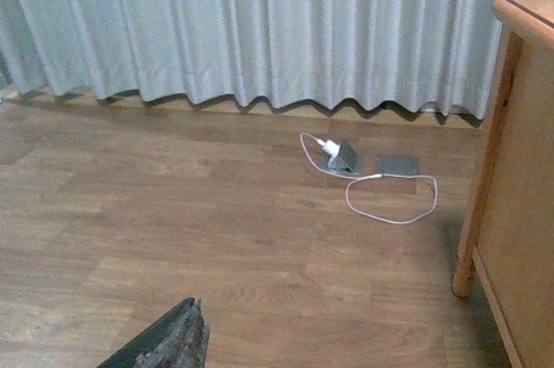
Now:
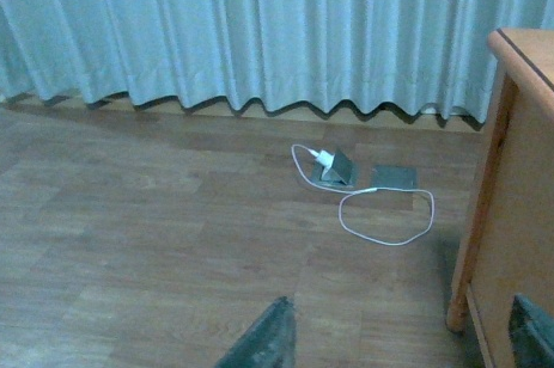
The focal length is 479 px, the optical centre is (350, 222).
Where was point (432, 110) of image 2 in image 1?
[432, 109]
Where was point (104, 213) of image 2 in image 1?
[119, 195]
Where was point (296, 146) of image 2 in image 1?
[304, 134]
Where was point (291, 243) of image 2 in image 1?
[301, 221]
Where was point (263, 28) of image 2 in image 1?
[272, 25]
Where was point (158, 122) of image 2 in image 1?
[168, 117]
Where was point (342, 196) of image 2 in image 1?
[349, 181]
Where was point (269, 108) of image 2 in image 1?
[275, 105]
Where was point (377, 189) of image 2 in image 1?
[382, 175]
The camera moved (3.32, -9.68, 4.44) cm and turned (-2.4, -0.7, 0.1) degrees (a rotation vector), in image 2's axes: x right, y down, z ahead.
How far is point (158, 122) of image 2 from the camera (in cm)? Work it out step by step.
Match in image 1: (168, 117)
Lens distortion: small
With the camera's turn undone = (168, 117) rotated by (2.4, 0.7, -0.1) degrees = (173, 97)
Parallax in y = 97 - 122 = -25 px
Pixels from centre = 97 - 222 = -125 px
Depth = (focal length × move down - pixels from centre × move ahead) / parallax = (479 × (-9.68) - (-125) × 4.44) / (-25) = (-4636.72 - (-555)) / (-25) = -4081.72 / (-25) = 163.3 cm
